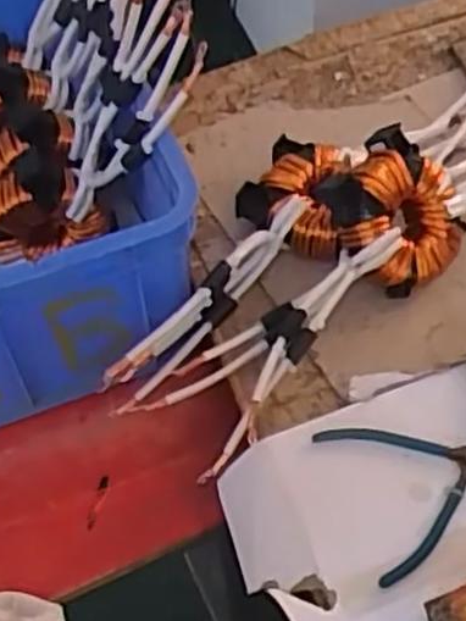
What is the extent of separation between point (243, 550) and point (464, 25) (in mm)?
683

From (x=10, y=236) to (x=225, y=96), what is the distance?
12.13 inches

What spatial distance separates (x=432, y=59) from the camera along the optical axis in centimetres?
100.9

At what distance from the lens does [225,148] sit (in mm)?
938

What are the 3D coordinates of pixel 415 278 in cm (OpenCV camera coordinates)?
(16.3, -2.9, 78.7)

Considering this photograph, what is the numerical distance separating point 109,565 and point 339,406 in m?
0.232

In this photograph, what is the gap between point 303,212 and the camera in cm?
82.0

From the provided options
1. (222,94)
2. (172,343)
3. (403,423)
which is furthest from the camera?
(222,94)

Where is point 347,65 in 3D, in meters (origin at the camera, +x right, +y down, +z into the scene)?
(0.131, -0.283, 1.003)

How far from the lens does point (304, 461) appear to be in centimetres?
70.0

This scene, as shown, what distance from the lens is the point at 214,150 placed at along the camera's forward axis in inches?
36.96

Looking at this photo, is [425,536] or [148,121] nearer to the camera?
[425,536]

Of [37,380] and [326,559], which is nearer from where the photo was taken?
[326,559]

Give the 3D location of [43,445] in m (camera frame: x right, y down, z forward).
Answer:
(-0.172, 0.122, 0.800)

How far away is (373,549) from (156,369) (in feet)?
0.886

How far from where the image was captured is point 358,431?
0.705 m

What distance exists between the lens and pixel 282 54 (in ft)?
3.314

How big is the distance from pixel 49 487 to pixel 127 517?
82mm

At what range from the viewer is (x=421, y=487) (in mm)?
678

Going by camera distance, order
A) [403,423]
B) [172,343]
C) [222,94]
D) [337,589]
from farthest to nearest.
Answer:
[222,94], [172,343], [403,423], [337,589]

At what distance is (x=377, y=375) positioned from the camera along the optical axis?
29.11 inches

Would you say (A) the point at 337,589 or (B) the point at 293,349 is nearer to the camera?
(A) the point at 337,589

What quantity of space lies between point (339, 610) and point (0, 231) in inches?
17.75
